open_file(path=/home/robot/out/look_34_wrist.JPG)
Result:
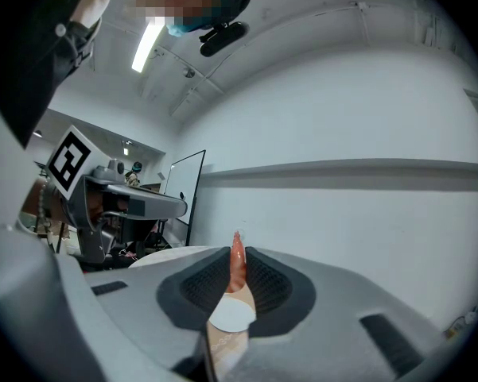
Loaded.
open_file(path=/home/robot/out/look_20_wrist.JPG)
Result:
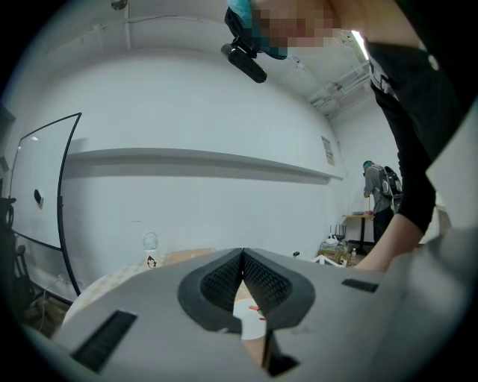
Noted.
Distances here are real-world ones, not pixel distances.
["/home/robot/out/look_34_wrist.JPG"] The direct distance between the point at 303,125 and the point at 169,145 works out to 3.06 meters.
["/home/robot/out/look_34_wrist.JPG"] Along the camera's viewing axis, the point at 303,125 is 0.76 meters out.
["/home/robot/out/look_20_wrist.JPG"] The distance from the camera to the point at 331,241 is 1.28 meters.
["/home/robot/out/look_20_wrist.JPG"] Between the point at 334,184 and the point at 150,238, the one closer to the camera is the point at 150,238.
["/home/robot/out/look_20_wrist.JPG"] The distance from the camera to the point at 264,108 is 1.02 meters.
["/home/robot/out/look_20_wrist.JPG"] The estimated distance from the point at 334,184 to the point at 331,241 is 1.07 meters.
